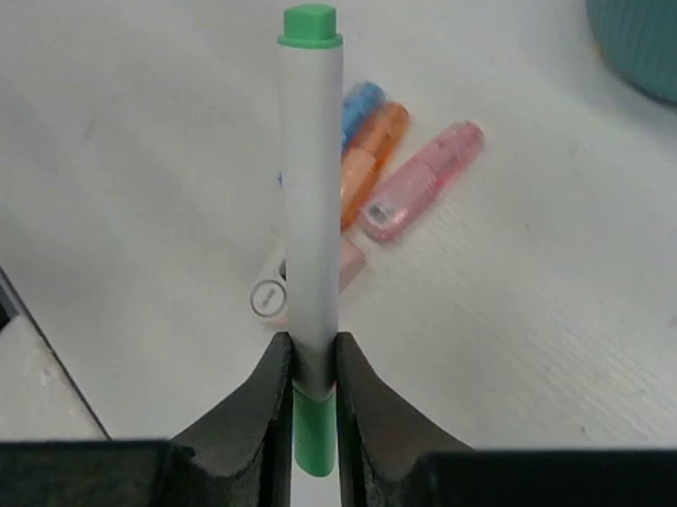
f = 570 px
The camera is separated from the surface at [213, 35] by 16.2 in.
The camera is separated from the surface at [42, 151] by 17.0 in.
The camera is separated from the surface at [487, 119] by 13.0 in.
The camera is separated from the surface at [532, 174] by 12.3 in.
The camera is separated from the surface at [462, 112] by 13.2 in.
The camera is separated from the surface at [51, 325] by 14.9 in.
